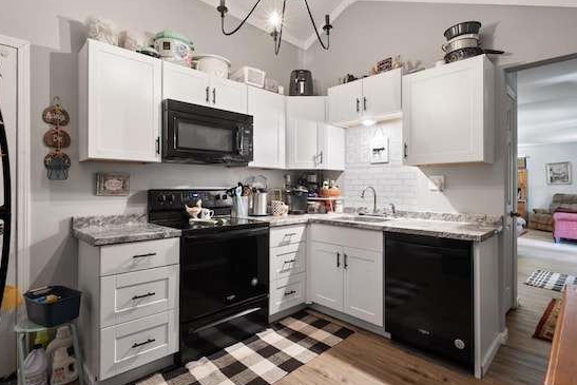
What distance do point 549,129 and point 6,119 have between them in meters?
9.36

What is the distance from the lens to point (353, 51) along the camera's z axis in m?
3.40

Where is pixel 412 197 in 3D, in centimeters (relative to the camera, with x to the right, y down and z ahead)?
(120, 5, 293)

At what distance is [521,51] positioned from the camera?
2293 millimetres

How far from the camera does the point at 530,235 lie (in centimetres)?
755

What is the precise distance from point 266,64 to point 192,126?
1.52m

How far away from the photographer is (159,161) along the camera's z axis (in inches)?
93.7

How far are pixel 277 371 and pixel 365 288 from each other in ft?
3.05

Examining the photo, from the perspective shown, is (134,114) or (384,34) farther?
(384,34)

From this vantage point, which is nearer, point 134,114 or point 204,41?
point 134,114

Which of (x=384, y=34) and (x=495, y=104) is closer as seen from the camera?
(x=495, y=104)

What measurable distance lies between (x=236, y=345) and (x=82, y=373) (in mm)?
980

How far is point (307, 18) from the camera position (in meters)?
3.60

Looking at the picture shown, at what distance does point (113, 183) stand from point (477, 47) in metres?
2.99

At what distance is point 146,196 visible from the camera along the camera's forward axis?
2.59 metres

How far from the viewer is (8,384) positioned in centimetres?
203

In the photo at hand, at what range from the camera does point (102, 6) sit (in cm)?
239

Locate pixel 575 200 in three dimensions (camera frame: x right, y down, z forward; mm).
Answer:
(7875, 225, 8207)

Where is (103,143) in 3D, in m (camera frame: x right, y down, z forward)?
(-1.25, -0.33, 2.13)

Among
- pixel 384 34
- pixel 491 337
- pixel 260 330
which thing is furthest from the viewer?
pixel 384 34

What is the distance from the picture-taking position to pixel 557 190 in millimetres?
8854

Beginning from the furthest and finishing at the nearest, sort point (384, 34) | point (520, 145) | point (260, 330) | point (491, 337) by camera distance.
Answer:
1. point (520, 145)
2. point (384, 34)
3. point (260, 330)
4. point (491, 337)

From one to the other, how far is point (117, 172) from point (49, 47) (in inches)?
37.4
